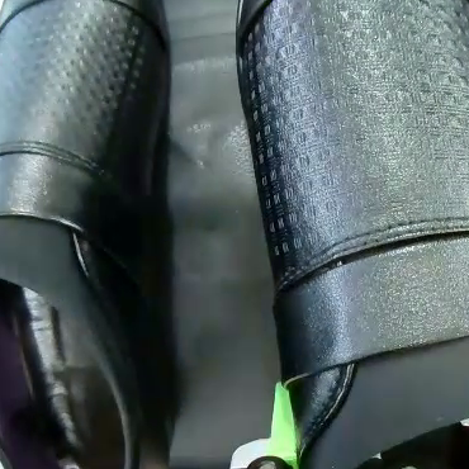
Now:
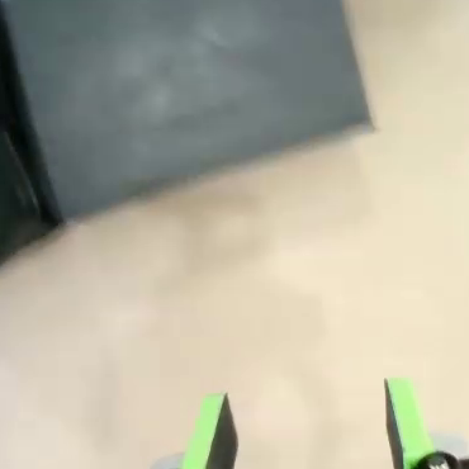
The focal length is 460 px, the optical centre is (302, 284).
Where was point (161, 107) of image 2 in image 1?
out of view
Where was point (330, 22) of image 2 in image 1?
out of view
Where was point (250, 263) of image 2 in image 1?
out of view
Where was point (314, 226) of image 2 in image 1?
out of view
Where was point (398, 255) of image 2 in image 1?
out of view
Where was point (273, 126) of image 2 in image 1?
out of view
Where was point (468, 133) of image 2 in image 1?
out of view
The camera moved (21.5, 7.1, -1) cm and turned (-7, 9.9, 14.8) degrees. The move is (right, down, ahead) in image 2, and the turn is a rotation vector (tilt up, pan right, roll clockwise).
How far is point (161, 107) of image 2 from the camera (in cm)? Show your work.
Same point in image 1: out of view, so can't triangulate
Depth by eye ~ 26.0 cm
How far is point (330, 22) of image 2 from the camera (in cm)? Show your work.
Same point in image 1: out of view, so can't triangulate
Depth by eye ~ 26.7 cm
